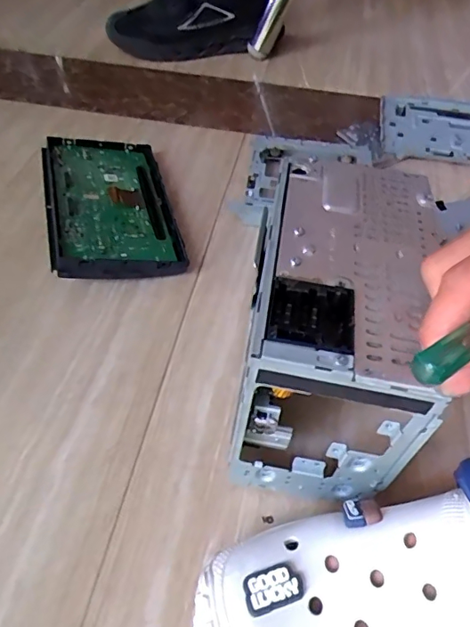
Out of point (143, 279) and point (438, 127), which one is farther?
point (438, 127)

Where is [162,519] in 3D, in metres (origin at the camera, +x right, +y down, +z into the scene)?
(-0.049, 0.138, 0.334)

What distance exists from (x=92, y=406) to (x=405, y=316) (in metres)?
0.245

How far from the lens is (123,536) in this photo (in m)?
0.325

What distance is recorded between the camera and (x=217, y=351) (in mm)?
431

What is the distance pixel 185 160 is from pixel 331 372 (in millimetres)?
433

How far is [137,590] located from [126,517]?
4.5cm

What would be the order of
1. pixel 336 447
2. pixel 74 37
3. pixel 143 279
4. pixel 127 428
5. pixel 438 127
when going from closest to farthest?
1. pixel 336 447
2. pixel 127 428
3. pixel 143 279
4. pixel 438 127
5. pixel 74 37

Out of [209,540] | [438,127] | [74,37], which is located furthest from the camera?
[74,37]

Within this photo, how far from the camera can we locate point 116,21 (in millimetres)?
680

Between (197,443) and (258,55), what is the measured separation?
632 millimetres

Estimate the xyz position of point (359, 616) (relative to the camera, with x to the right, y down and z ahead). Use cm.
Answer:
(6.2, 15.1, 24.8)

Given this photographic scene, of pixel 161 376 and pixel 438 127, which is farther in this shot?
pixel 438 127

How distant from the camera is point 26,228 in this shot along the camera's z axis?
489mm

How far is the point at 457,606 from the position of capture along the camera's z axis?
0.236 m

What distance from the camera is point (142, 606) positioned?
0.302m

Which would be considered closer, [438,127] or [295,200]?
[295,200]

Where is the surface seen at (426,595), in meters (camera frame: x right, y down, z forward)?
(0.093, 0.137, 0.242)

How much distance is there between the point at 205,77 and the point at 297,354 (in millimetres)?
602

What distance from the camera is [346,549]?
0.874 ft

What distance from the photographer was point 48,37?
2.782 ft

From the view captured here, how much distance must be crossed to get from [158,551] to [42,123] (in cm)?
50.6

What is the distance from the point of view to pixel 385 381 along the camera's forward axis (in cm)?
23.1
